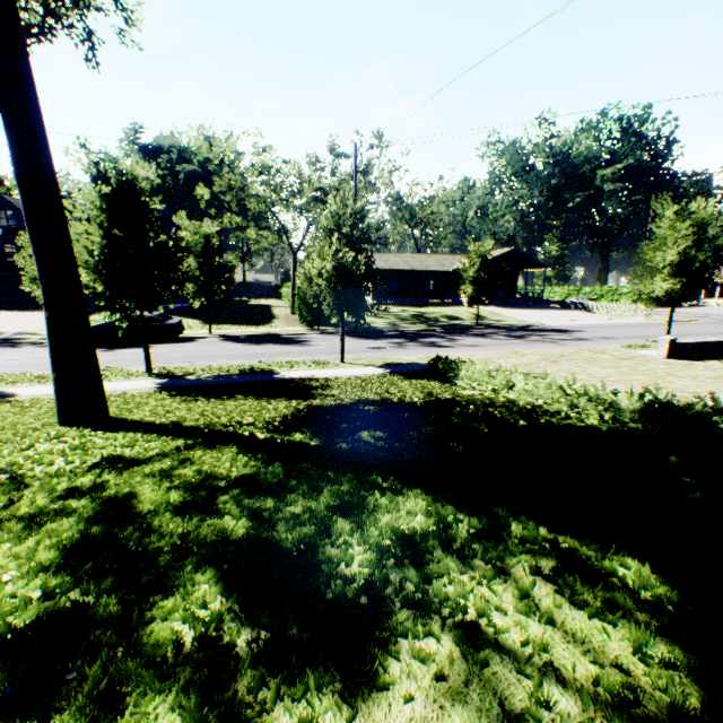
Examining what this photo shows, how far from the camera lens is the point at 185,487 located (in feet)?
12.2

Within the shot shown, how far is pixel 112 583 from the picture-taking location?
7.75ft

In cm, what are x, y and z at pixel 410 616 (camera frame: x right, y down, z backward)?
(29, 149, -211)

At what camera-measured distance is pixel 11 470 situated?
4.57 metres

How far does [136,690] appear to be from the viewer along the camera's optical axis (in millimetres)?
1703

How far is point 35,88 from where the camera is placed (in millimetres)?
6059

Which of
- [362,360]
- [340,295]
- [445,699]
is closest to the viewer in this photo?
[445,699]

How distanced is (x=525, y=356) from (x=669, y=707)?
1564 centimetres

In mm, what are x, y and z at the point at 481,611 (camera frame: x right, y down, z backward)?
(694, 1443, -2084)

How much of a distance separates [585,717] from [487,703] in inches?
16.1

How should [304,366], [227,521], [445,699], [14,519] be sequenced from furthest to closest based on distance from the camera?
[304,366] → [14,519] → [227,521] → [445,699]

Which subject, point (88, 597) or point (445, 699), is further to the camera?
point (88, 597)

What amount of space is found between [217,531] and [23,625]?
3.84 ft

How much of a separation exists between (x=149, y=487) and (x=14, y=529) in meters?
1.02

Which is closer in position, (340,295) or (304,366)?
(340,295)

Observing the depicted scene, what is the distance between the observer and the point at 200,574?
2.53m

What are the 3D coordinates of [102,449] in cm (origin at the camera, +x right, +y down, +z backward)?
(-388, 131, -541)

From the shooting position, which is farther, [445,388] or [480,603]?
[445,388]

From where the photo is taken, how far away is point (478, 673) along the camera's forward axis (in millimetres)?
1769

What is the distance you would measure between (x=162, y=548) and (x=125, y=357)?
1644 centimetres

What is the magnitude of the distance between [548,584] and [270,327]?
27072mm

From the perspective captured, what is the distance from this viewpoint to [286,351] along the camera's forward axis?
57.9 feet

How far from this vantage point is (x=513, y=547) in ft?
8.52
